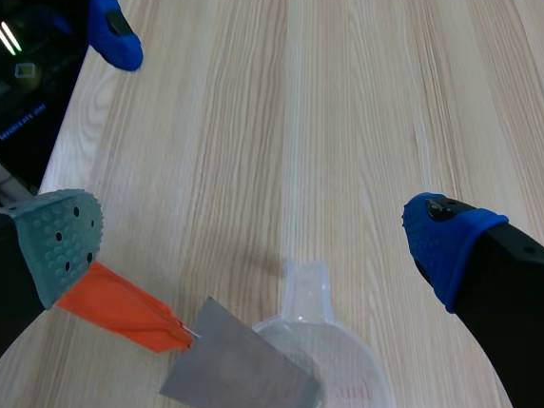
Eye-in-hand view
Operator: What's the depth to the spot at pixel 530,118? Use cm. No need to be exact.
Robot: 41 centimetres
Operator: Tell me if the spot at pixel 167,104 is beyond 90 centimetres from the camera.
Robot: no
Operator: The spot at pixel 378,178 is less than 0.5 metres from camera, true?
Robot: yes
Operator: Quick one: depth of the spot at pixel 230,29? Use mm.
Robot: 413 millimetres
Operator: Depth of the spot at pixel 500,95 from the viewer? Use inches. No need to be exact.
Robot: 16 inches
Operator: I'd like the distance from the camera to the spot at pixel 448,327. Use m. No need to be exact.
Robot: 0.30 metres
